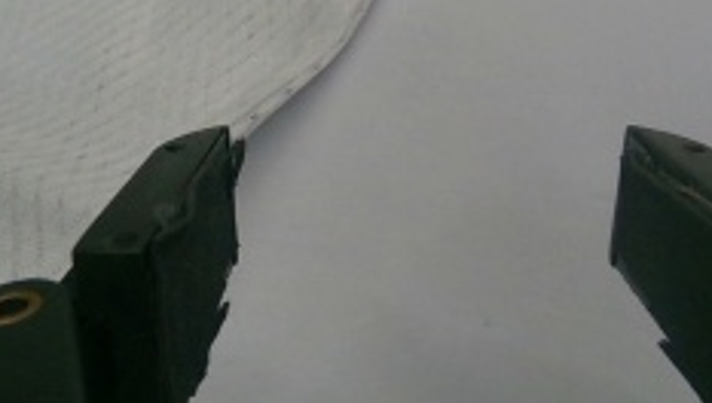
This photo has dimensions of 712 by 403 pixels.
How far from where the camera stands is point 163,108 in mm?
195

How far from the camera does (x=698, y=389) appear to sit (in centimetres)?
8.0

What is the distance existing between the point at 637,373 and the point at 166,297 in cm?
12.3

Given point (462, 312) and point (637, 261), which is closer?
point (637, 261)

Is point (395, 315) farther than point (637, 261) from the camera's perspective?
Yes

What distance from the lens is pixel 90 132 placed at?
7.56 inches

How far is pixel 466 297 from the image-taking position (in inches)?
6.55

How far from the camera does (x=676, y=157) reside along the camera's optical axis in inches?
3.45

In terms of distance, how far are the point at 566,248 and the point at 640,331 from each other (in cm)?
2.6

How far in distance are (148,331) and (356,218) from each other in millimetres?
107

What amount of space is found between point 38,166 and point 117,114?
2.6 cm

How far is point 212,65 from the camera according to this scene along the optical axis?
0.201 m

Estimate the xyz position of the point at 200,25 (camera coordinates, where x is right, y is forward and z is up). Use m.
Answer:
(-0.049, 0.208, 0.056)

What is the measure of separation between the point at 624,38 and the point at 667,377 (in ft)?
0.325

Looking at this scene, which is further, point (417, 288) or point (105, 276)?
point (417, 288)

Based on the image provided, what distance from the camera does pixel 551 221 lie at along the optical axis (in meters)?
0.174

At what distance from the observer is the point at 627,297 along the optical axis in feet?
0.539

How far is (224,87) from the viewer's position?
197mm

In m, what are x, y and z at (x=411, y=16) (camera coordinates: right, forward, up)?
(0.017, 0.205, 0.058)

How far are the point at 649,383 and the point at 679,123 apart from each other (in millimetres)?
73

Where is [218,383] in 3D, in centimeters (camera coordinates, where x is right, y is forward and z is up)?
(-3.2, 16.0, -4.2)
